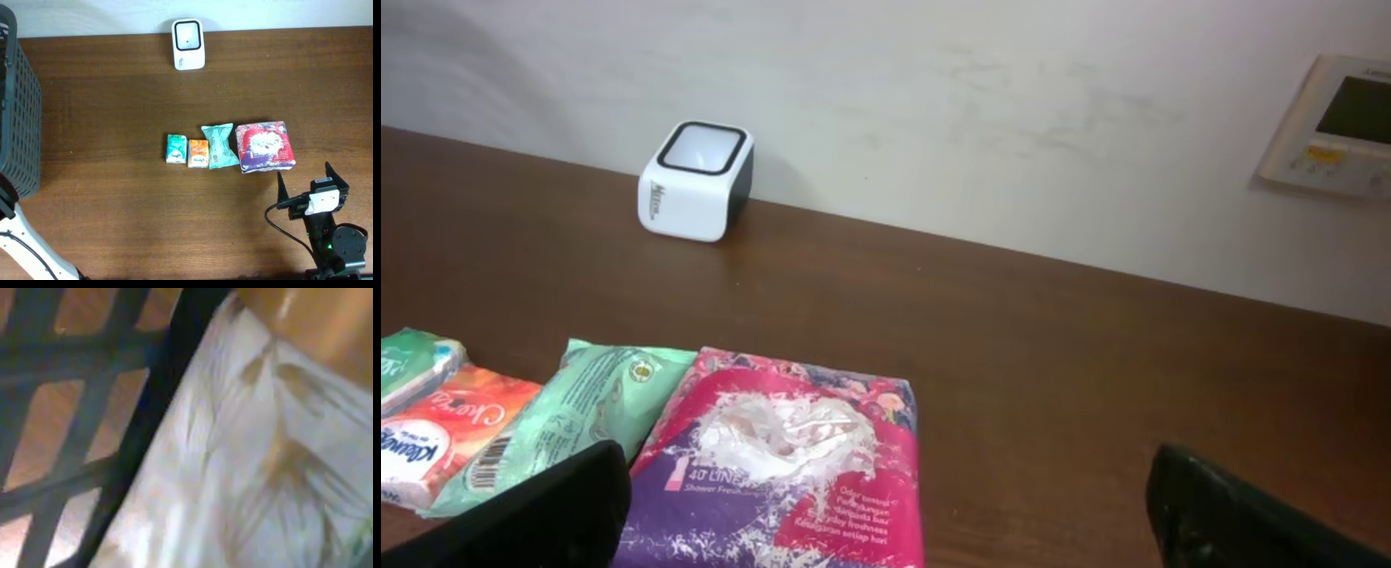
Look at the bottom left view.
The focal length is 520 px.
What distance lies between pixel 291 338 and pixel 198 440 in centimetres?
2.6

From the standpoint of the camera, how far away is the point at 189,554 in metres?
0.103

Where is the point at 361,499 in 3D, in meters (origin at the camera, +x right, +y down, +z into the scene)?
(0.030, 0.012, 0.086)

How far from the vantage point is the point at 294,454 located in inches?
3.36

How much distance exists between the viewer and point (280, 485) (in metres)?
0.088

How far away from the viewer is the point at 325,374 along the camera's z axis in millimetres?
81

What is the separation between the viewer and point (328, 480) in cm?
8.5

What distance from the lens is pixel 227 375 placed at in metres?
0.089

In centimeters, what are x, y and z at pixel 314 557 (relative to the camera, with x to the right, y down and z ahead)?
(2.3, 2.3, 9.1)

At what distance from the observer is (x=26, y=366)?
0.093m

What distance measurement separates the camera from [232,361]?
8.8 cm

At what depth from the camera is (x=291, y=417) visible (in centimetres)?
8.4

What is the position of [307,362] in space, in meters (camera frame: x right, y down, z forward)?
(0.019, -0.010, 0.082)

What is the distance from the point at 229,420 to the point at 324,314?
2.4 centimetres
